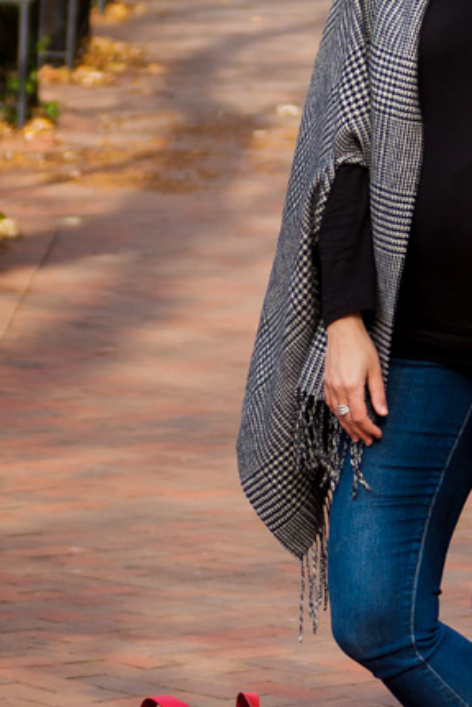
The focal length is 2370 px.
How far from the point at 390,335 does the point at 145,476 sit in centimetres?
397

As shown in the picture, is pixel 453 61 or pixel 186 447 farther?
pixel 186 447

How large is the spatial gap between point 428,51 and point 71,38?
12.7 meters

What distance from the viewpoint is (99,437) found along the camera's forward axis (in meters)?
7.75

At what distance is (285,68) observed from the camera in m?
16.7

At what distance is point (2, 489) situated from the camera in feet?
23.3

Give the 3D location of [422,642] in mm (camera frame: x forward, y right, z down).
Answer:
(3416, 269, 417)

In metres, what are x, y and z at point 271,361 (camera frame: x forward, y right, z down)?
(3.56, 0.05, 0.01)

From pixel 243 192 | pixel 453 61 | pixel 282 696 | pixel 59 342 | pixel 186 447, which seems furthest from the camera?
pixel 243 192

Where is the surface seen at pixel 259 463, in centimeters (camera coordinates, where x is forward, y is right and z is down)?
(362, 4, 17)

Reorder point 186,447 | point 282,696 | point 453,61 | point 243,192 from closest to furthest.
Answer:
1. point 453,61
2. point 282,696
3. point 186,447
4. point 243,192

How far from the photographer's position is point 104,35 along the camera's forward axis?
17890 millimetres

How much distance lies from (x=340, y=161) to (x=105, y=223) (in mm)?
8003

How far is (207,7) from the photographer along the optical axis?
1979 cm

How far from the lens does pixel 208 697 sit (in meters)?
5.24

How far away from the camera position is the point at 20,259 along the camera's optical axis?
34.2 ft

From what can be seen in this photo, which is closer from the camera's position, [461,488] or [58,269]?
[461,488]

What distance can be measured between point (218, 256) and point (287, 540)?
703 cm

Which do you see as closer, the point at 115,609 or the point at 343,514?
the point at 343,514

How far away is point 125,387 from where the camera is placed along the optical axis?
8.40 metres

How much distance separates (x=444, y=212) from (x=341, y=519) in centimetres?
47

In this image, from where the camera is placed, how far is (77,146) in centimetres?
1343

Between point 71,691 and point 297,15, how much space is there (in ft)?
47.4
